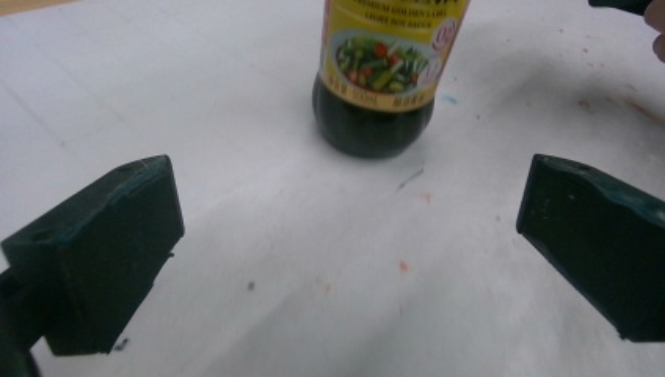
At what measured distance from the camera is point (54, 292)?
54 millimetres

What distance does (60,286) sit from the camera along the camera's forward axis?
0.054 meters

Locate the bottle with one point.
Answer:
(380,74)

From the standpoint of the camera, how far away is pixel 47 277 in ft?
0.174

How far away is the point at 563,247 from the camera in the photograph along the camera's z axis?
0.079m

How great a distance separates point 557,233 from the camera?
0.264 feet
